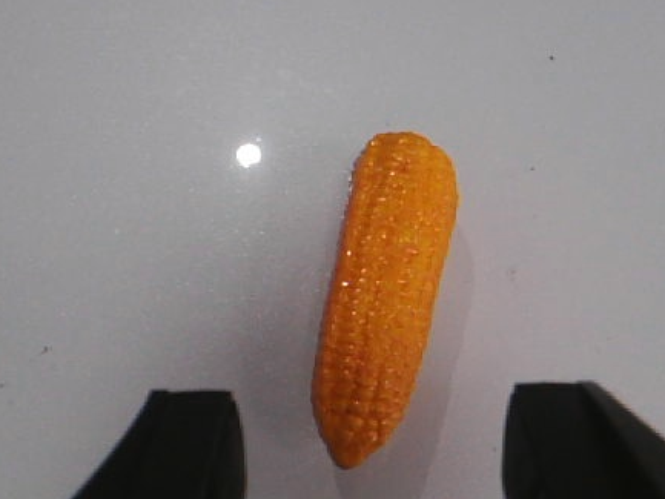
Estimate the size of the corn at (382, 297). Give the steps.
True size ≈ 13.3 cm
Edges: (347, 466), (416, 134)
Size in the image = √((416 − 347)² + (466 − 134)²) = 339 px
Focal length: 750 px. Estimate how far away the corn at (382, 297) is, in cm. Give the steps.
Distance from the camera = focal length × true size / size in the image = 750 × 13.3 / 339 = 29.4 cm
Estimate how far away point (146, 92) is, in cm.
37.3
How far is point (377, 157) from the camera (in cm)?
30.7
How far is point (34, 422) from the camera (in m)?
0.306
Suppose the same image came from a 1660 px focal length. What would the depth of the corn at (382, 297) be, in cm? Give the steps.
Distance from the camera = focal length × true size / size in the image = 1660 × 13.3 / 339 = 65.1 cm
